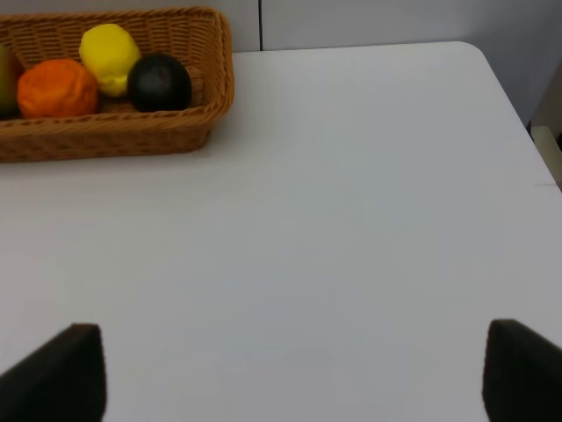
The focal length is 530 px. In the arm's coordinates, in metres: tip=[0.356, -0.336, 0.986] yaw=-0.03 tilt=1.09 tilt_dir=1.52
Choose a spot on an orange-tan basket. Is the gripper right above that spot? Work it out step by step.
Orange-tan basket: pixel (176, 132)
Where the gripper would land: below the image
Gap right in the image ≈ -0.092 m
Gap up in the image ≈ 0.325 m
Image right, in the arm's axes = (cos(yaw), sin(yaw)) = (cos(-0.03), sin(-0.03)) = (1.000, -0.030)
Image up, in the arm's axes = (-sin(yaw), cos(yaw)) = (0.030, 1.000)
Move = gap right × image right + gap up × image up = -0.092 × (1.000, -0.030) + 0.325 × (0.030, 1.000) = (-0.082, 0.328) m
Goal = tip + move = (0.356, -0.336) + (-0.082, 0.328) = (0.274, -0.008) m
Distance to move = √((-0.082)² + 0.328²) = 0.338 m
Lined up (within 0.02 m)? 0.338 ≥ 0.02, so no
